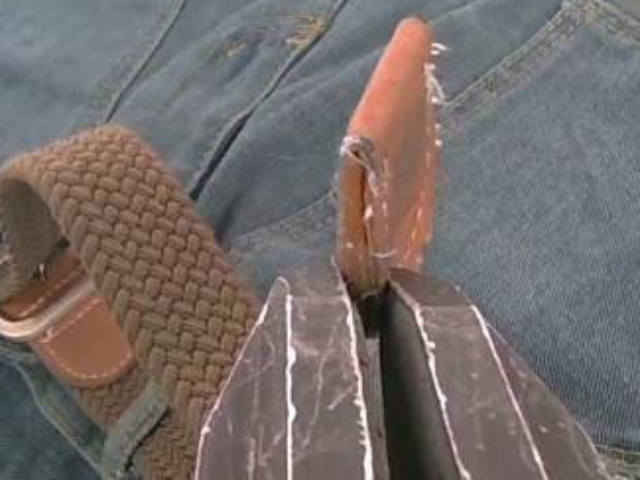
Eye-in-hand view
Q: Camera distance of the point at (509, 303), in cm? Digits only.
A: 22.4
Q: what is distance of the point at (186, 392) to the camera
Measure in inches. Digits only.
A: 5.8
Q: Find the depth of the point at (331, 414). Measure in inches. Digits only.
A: 2.6
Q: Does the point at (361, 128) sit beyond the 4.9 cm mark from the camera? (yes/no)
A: yes
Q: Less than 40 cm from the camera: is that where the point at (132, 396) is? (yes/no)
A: yes
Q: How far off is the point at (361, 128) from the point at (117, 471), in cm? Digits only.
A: 14.3
